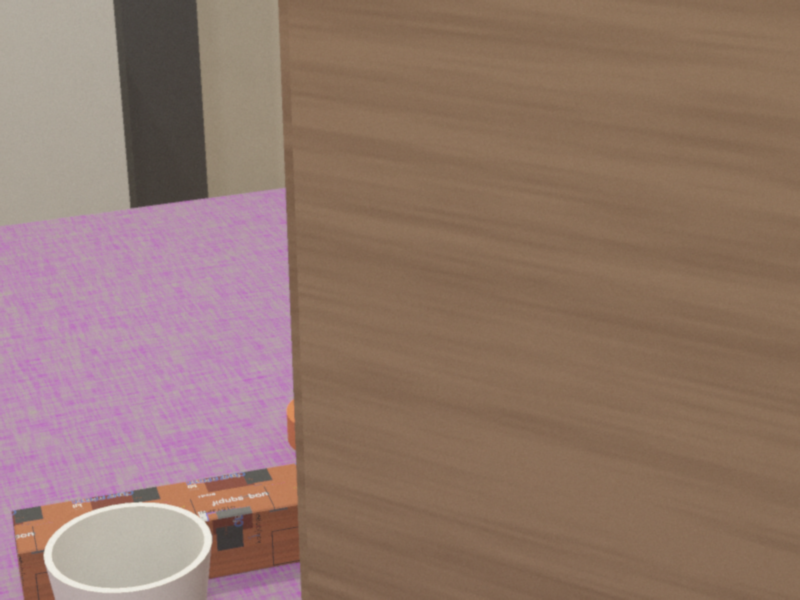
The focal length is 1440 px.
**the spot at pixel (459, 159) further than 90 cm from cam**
no

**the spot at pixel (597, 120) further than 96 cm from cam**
no

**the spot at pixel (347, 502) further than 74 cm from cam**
no

